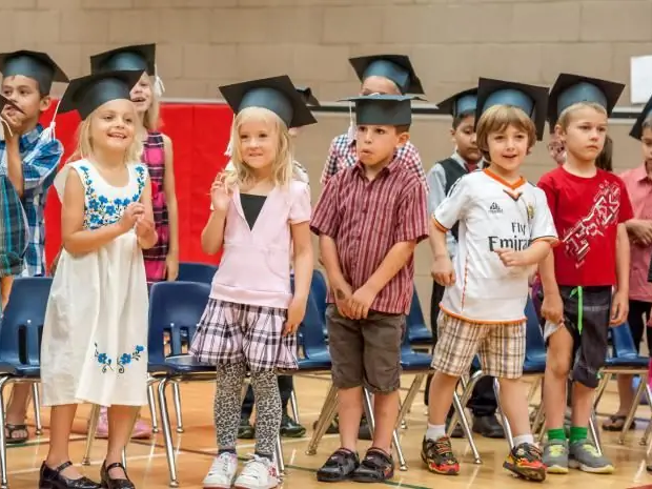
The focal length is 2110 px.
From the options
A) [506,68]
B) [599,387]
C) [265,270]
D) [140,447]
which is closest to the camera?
[265,270]

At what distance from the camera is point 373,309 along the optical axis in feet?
28.9

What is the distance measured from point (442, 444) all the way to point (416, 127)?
662 centimetres

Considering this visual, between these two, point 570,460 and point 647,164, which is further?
point 647,164

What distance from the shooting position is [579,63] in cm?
1482

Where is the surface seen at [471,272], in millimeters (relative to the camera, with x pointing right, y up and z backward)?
(633, -123, -9167)

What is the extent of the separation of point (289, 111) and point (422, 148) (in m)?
7.06

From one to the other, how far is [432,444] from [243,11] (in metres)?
8.06

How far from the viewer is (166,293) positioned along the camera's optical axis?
30.6 feet

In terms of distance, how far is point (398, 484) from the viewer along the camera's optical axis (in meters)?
8.76

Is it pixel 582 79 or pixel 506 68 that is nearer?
pixel 582 79

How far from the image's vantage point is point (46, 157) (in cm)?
950

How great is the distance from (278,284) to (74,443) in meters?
2.01

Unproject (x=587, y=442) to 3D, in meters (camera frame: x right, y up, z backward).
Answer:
(1.20, -0.91, -9.71)

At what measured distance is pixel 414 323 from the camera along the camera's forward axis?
37.5 ft

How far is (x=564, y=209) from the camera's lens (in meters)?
9.66

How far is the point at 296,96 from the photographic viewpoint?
28.4 ft

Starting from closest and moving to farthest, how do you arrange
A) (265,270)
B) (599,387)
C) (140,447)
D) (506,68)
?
(265,270), (140,447), (599,387), (506,68)

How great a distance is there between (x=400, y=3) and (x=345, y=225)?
708cm

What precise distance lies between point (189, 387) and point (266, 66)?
154 inches

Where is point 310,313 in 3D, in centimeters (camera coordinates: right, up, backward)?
(-7, -33, -1001)

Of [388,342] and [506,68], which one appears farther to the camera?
[506,68]

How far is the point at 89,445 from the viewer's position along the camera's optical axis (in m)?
9.09
